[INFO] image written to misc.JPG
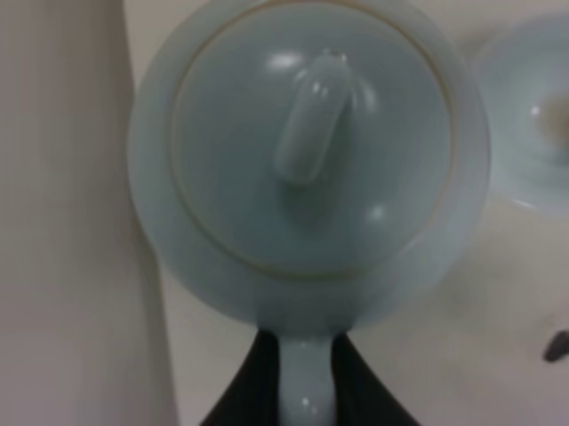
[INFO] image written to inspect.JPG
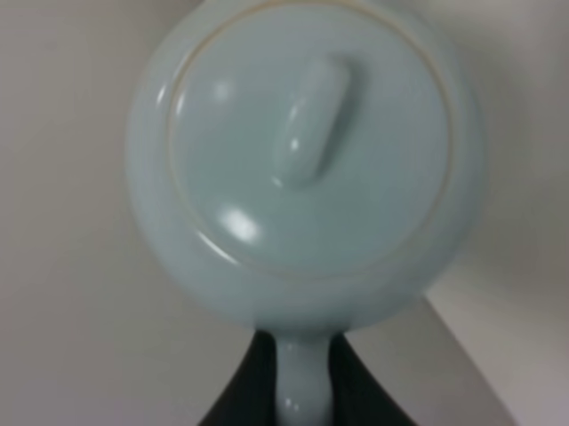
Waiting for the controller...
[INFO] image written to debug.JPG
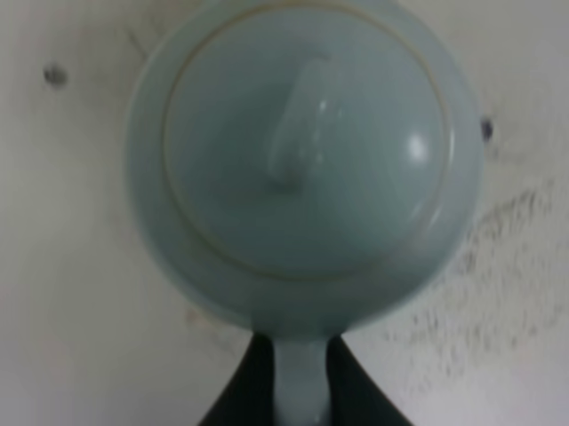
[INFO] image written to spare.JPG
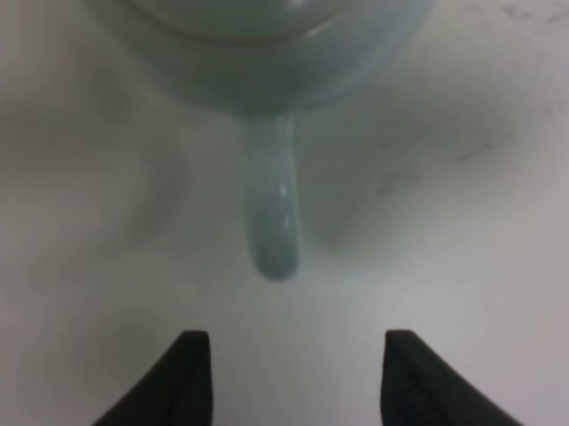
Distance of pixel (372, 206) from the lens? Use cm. ~16.1 cm
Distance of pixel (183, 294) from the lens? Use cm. ~16.9 cm
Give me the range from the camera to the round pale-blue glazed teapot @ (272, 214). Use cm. ~16.4 cm
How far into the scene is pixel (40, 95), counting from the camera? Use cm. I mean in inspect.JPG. ~31.3 cm
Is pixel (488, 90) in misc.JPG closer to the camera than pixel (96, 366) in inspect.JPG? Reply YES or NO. YES
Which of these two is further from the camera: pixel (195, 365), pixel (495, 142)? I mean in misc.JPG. pixel (195, 365)
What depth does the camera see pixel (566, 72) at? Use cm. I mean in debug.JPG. ~22.9 cm
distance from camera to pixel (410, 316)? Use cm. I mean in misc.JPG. ~24.2 cm
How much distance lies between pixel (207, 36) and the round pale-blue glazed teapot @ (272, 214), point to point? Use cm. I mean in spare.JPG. ~5.5 cm
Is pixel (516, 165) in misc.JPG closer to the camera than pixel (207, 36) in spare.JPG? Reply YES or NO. NO
